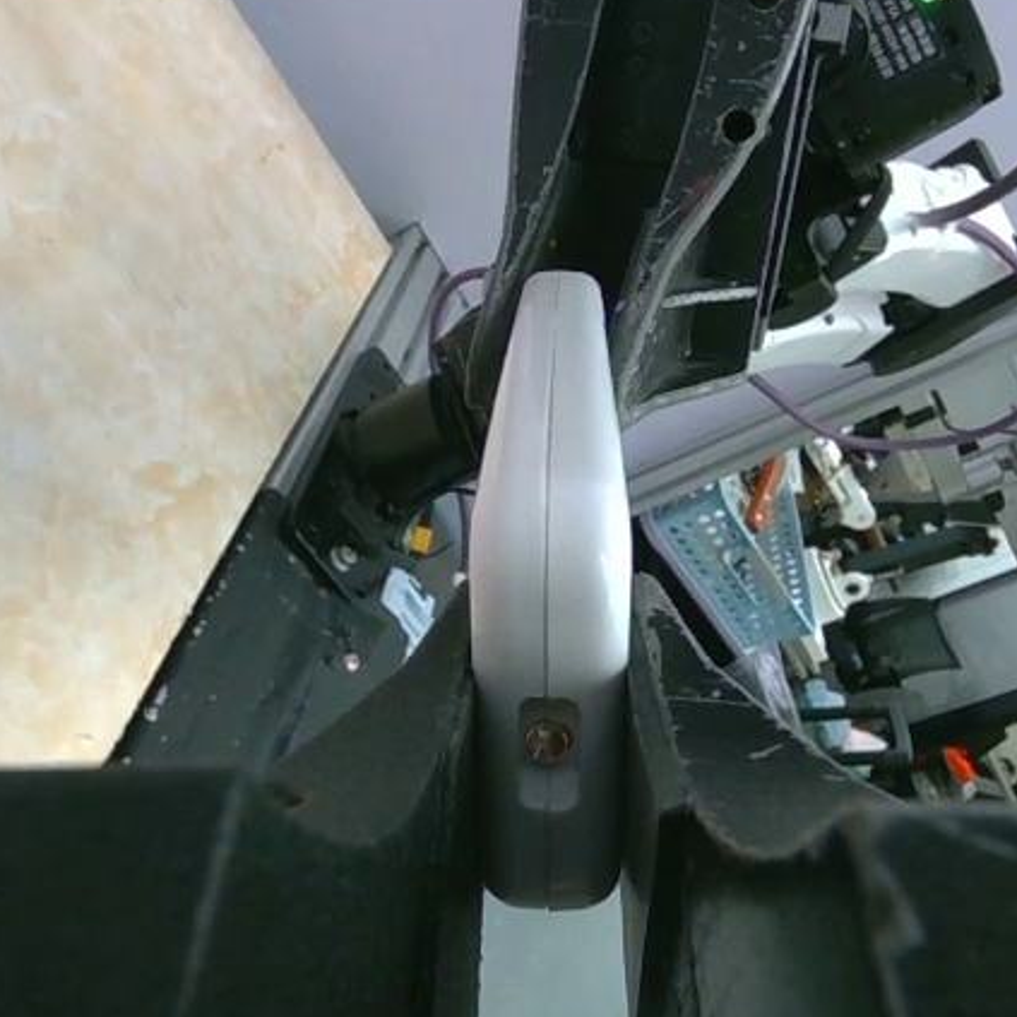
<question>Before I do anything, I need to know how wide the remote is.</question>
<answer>1.6 cm</answer>
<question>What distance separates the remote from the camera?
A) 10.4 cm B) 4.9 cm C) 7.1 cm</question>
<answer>A</answer>
